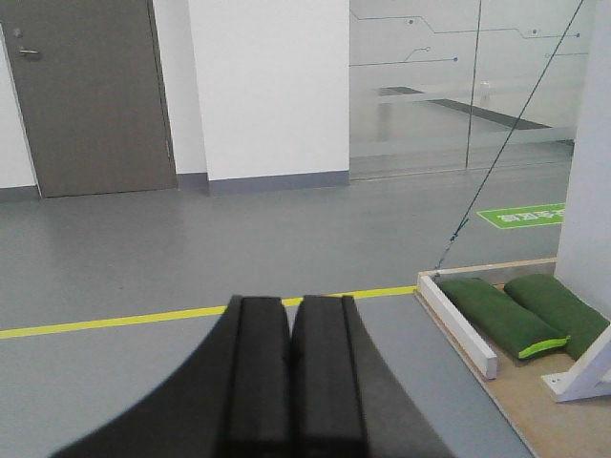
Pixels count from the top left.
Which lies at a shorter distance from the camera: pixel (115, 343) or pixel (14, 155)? pixel (115, 343)
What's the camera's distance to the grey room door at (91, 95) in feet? 10.1
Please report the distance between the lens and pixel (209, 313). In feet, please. 5.9
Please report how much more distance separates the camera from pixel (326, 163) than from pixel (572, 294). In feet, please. 5.0
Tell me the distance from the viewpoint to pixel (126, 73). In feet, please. 10.0
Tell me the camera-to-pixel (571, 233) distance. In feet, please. 5.7
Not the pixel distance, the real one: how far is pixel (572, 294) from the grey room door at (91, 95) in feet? 9.4
